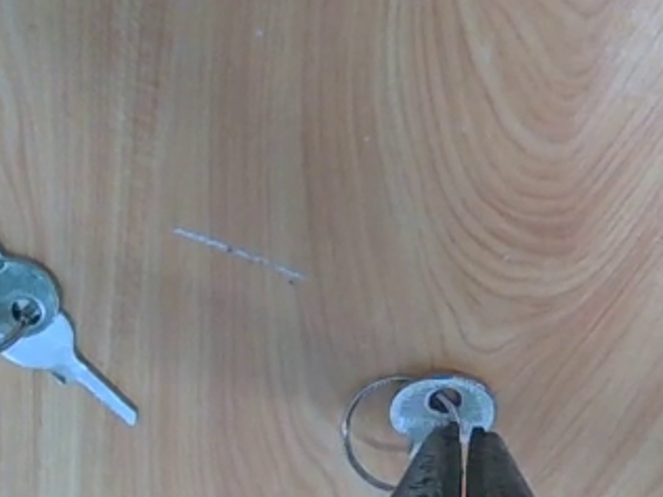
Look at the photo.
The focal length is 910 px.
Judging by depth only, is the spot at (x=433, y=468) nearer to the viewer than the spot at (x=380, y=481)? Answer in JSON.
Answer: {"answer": true}
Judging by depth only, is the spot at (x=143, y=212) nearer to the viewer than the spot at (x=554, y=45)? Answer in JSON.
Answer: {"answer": false}
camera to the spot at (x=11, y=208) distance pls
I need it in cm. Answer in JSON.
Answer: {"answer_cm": 16}
